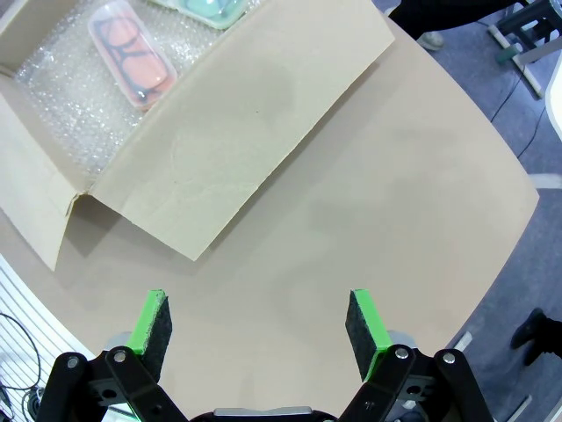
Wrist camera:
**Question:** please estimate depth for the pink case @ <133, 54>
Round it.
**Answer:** About 32 cm.

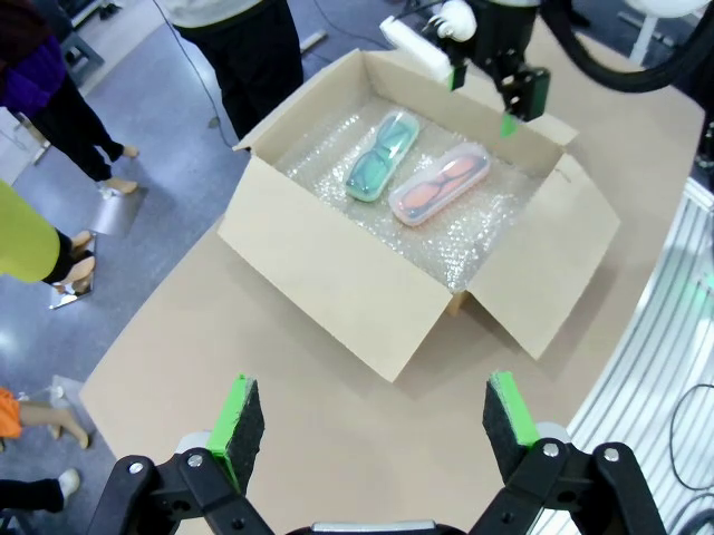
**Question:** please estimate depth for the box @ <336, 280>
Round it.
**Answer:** About 48 cm.

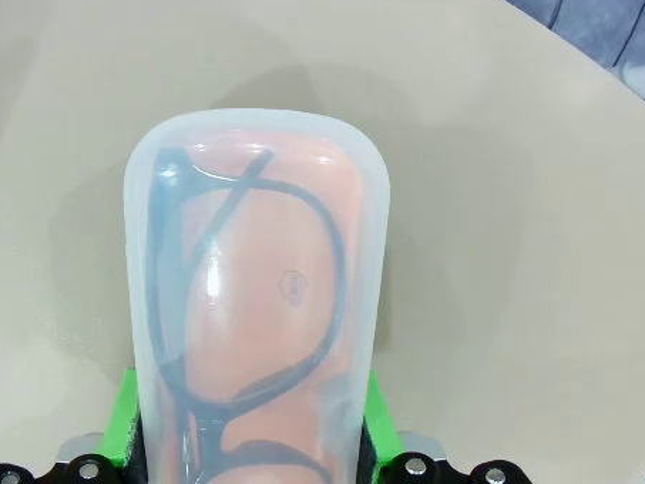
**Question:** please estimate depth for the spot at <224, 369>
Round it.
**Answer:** About 11 cm.

